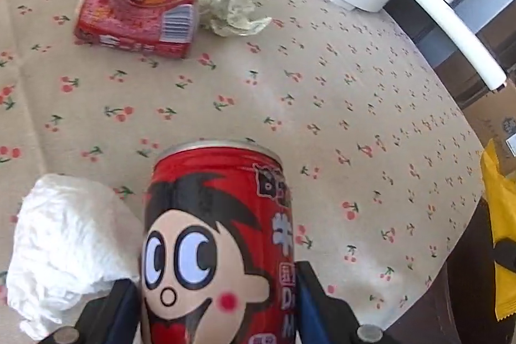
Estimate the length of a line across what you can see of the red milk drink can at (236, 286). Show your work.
Real size: about 4.6 cm
Opposite edges: (141, 286), (294, 286)
Size in pixels = 294 - 141 = 153 px
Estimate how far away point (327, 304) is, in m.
0.088
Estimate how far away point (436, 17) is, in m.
0.368
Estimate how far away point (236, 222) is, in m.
0.095
